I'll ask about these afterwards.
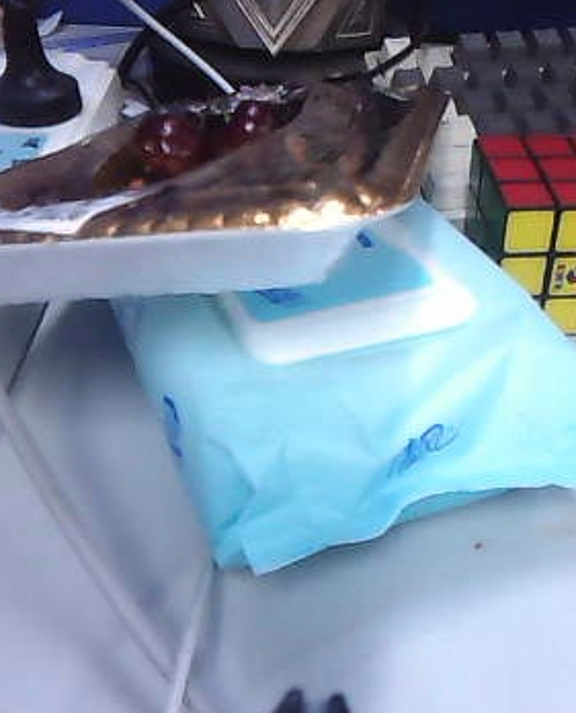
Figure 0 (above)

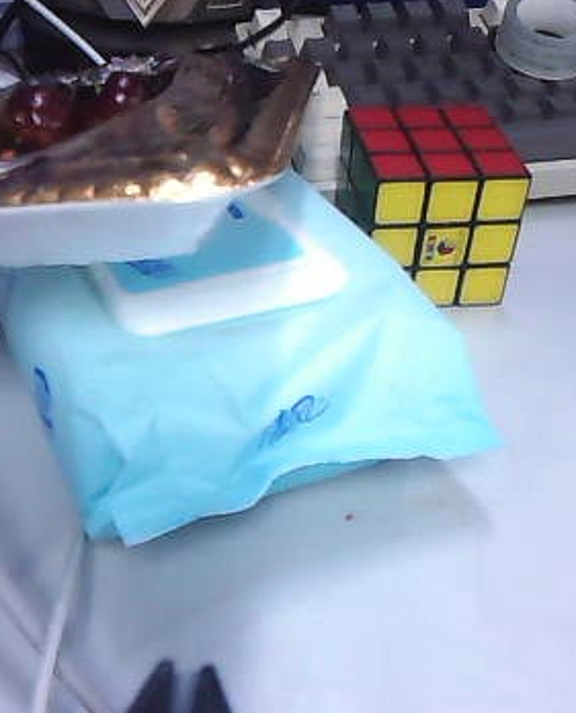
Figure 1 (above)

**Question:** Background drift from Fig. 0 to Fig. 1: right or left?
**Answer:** left

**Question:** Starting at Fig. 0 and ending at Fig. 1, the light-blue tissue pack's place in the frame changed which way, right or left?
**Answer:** left

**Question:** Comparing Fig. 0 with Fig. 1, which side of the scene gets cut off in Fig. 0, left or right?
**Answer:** right

